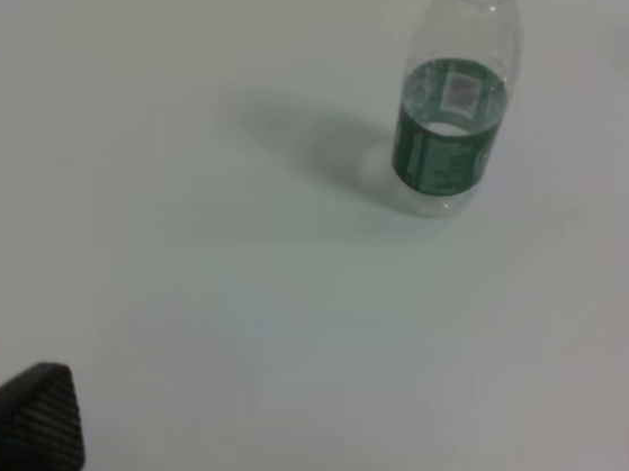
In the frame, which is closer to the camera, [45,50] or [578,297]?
[578,297]

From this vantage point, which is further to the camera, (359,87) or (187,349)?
(359,87)

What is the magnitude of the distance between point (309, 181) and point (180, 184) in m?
0.084

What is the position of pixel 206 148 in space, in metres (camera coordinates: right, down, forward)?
(-0.073, -0.058, 0.463)

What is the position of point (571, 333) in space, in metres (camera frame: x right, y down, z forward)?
(0.143, 0.055, 0.383)

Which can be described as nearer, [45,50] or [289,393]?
[289,393]

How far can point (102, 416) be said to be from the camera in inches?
13.42

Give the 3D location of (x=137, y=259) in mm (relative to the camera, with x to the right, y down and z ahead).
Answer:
(-104, 14, 403)

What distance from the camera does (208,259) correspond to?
40.5cm

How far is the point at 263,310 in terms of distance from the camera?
0.383 m

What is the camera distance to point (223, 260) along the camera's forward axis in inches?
15.94

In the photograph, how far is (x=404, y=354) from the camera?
1.213 ft

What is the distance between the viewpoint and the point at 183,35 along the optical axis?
1.771ft

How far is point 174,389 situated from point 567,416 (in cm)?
20.2

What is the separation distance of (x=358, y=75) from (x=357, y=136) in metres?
0.065

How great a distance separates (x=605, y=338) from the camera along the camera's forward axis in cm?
38.1

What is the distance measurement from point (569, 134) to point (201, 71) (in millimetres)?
270

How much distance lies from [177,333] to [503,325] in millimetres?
182

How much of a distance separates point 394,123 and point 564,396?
0.721ft

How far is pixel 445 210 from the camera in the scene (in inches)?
16.74

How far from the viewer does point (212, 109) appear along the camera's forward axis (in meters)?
0.487
